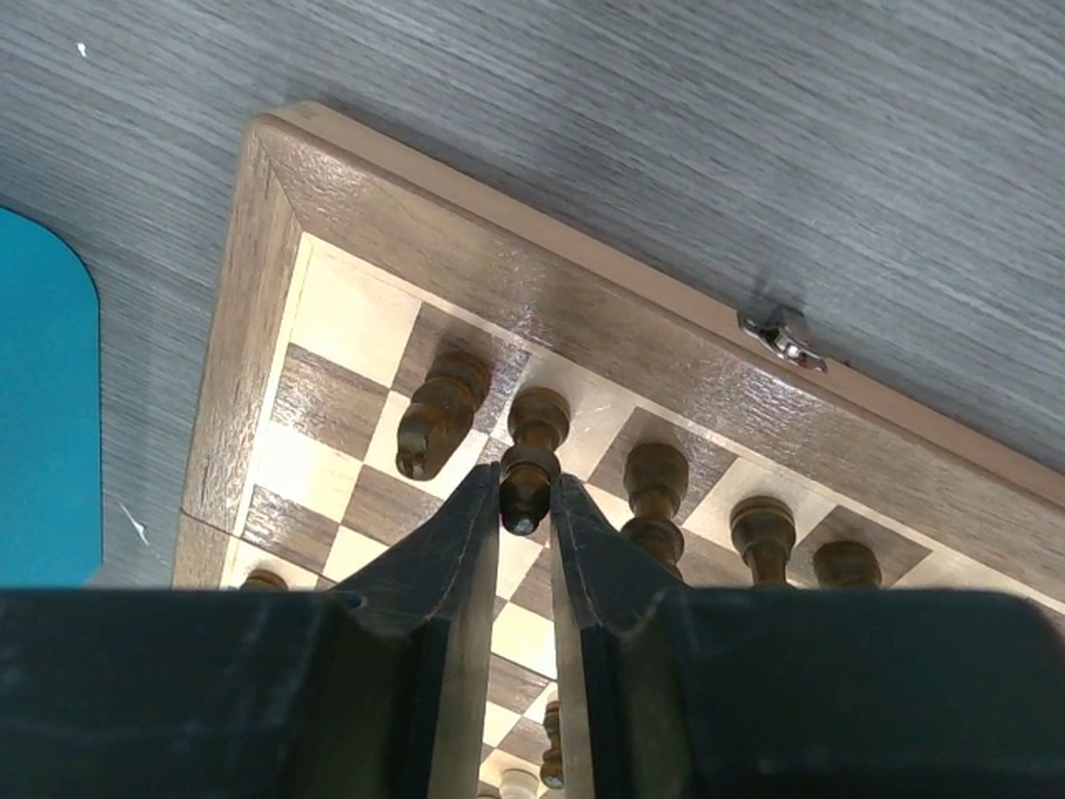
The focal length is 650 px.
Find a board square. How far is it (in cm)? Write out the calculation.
Pixel: (330, 403)
Edges: (280, 381), (375, 425)
Apparent size = sqrt((375 - 280)^2 + (425 - 381)^2) = 105 px
Physical size ≈ 3.0 cm
Distance = focal length * physical size / apparent size = 650 * 3.0 / 105 = 18.6 cm
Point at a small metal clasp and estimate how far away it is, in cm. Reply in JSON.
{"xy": [782, 333], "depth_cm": 16.1}
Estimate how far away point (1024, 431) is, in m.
0.179
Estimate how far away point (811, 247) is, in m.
0.164
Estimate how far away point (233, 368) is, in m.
0.187
